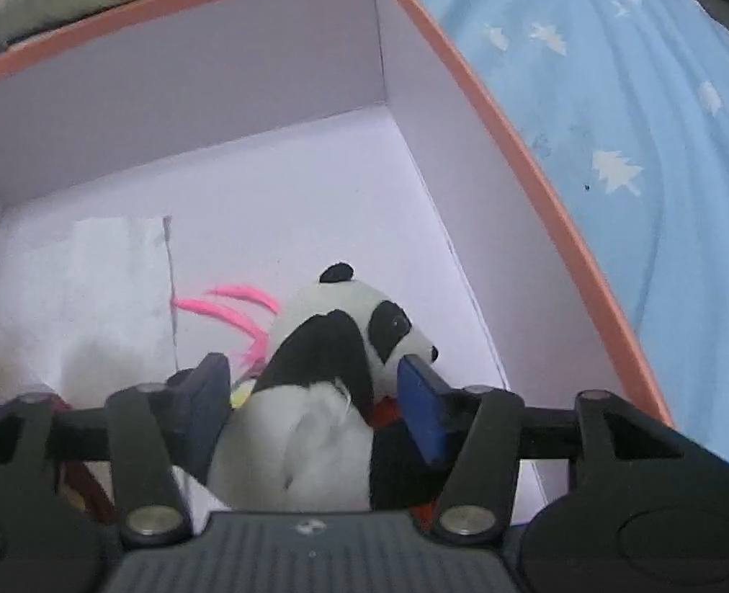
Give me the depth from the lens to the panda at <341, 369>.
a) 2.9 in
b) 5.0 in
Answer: b) 5.0 in
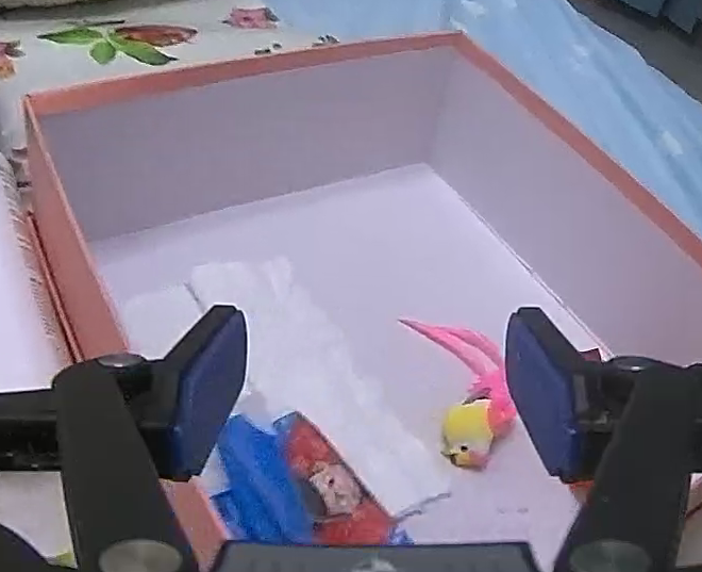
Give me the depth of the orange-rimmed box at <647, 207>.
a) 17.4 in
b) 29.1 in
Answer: a) 17.4 in
